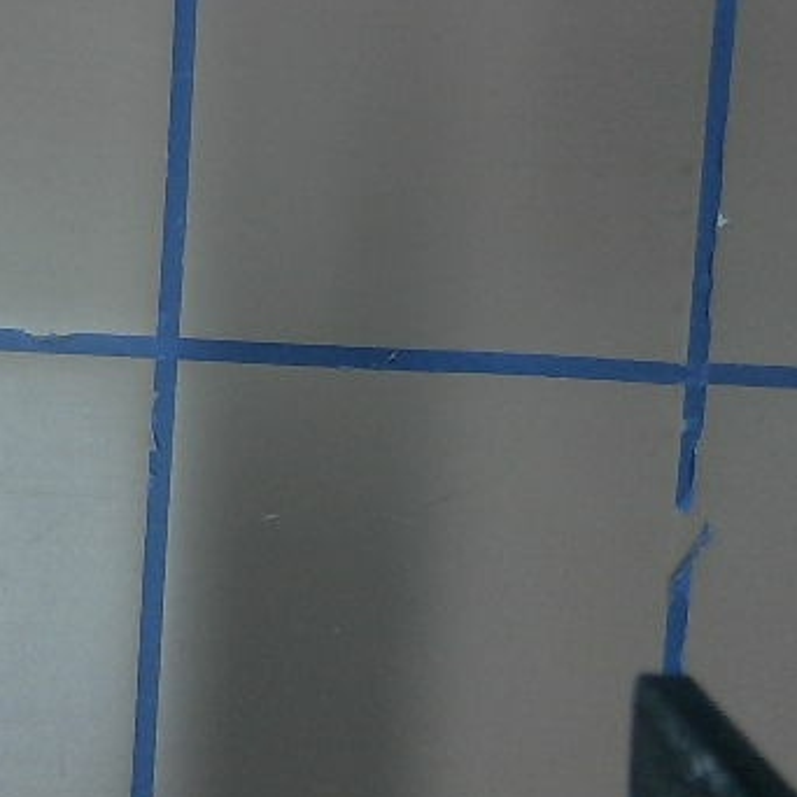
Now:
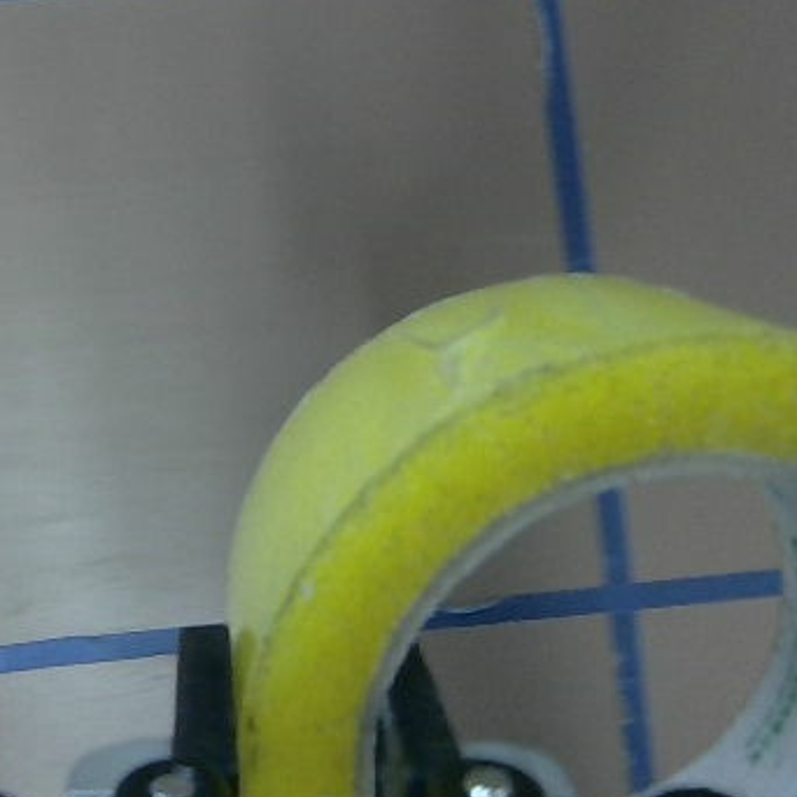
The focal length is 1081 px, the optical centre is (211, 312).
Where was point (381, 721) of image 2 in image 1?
on the gripper
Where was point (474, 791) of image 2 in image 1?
on the gripper
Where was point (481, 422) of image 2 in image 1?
out of view
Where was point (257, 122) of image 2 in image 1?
out of view
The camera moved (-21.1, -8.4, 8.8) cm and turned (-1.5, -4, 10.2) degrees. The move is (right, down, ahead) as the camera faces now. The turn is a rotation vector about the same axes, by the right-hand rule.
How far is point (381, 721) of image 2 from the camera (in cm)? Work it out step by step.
Same point in image 1: it moves with the camera, so can't triangulate
Estimated depth ≈ 13.4 cm
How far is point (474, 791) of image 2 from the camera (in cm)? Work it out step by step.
Same point in image 1: it moves with the camera, so can't triangulate
Estimated depth ≈ 11.2 cm
